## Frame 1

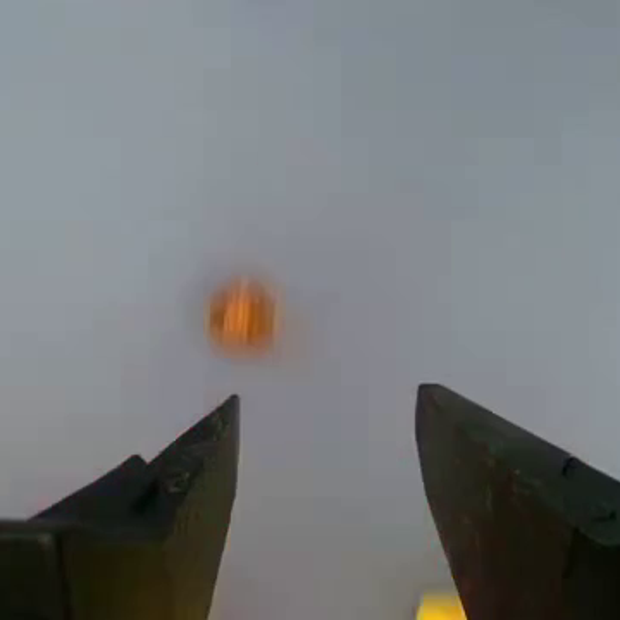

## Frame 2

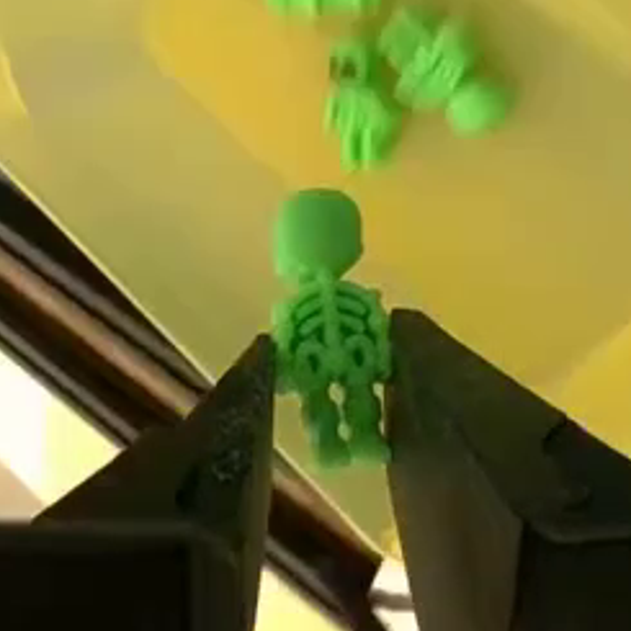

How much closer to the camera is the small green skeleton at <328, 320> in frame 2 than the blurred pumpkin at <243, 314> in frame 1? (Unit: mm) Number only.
88
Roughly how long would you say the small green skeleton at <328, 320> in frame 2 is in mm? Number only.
33
